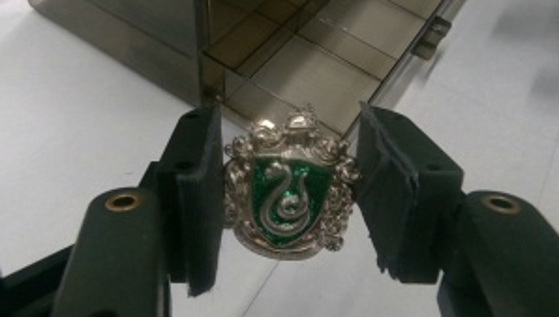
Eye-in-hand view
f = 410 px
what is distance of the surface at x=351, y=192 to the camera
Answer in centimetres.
About 10 centimeters
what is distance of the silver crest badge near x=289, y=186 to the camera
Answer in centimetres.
About 9 centimeters
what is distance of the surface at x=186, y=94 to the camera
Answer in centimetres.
About 21 centimeters
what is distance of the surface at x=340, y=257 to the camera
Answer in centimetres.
About 18 centimeters
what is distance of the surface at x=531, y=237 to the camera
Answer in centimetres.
About 7 centimeters
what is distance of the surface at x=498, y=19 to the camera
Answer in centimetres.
About 29 centimeters
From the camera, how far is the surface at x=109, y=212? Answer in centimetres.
About 7 centimeters
